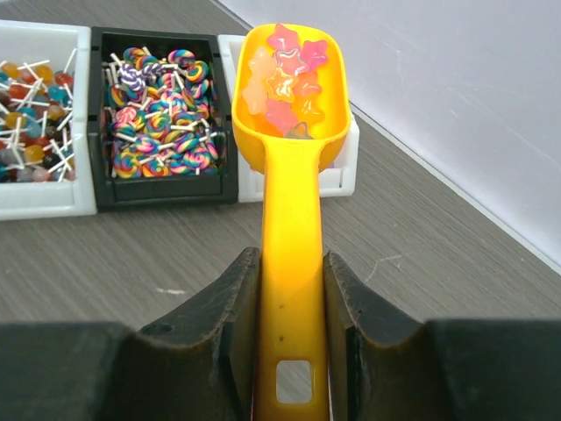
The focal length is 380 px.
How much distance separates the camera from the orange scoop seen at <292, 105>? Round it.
Its depth is about 8 in.
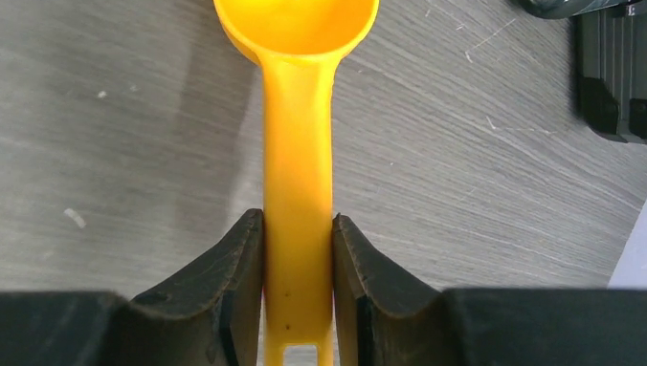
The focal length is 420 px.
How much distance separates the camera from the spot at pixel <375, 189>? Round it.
Its depth is about 9 in.
